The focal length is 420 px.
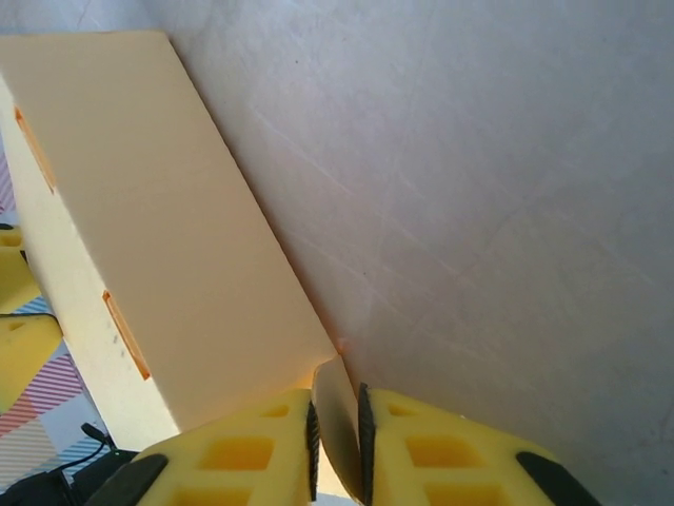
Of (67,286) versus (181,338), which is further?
(67,286)

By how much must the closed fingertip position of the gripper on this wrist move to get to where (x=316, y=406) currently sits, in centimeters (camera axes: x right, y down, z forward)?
(-0.5, -0.2, -0.3)

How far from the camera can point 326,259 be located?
10.0cm

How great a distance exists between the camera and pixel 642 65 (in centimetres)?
4.7

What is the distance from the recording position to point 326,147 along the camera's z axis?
3.41 inches

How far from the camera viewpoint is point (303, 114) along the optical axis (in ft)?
0.288

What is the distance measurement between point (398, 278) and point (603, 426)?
0.139 feet

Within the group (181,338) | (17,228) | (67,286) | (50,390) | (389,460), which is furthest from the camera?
(50,390)

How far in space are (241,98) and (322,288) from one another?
0.051m

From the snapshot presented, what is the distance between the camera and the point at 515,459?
0.060 metres

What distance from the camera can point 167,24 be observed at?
11.3 centimetres

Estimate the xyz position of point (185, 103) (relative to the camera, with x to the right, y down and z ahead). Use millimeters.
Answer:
(-38, -39, 107)

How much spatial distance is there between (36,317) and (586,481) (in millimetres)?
206

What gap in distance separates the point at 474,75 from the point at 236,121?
65 mm

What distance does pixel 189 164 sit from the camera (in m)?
0.102

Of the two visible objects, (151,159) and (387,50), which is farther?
(151,159)

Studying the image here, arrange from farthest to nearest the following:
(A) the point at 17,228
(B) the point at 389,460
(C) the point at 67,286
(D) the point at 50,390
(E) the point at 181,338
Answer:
(D) the point at 50,390 → (A) the point at 17,228 → (C) the point at 67,286 → (E) the point at 181,338 → (B) the point at 389,460

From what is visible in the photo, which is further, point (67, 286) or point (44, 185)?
point (67, 286)

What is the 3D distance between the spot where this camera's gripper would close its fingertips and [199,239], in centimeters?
5.1

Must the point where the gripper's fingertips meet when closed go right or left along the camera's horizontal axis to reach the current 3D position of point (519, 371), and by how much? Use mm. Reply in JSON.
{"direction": "right", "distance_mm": 32}

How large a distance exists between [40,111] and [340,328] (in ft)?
0.277

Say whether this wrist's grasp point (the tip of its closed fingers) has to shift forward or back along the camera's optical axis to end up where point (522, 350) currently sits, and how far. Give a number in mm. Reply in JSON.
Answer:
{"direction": "back", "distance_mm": 22}

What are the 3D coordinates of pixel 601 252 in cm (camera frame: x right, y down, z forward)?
(3.7, 0.0, 5.6)

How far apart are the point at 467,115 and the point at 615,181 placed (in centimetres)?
2.2

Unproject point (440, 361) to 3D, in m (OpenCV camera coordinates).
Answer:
(0.022, 0.022, 0.085)

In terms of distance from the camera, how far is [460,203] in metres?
0.069

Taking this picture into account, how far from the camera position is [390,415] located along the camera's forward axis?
75 millimetres
